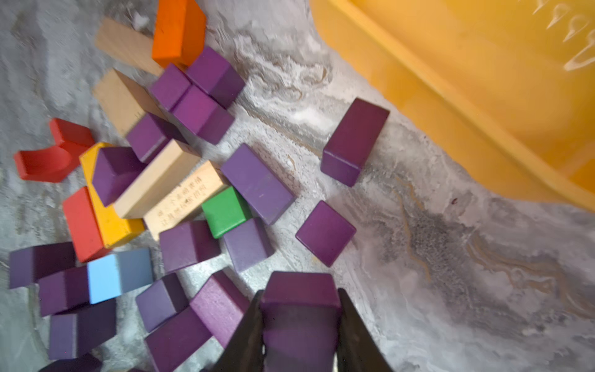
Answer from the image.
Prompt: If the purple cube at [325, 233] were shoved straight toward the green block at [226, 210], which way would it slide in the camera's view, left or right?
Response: left

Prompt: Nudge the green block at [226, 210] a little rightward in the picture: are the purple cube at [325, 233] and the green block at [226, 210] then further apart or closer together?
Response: closer together

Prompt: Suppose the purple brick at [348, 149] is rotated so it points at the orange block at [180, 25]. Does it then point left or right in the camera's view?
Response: left

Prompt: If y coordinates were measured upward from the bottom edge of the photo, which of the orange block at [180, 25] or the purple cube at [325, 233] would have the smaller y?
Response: the purple cube

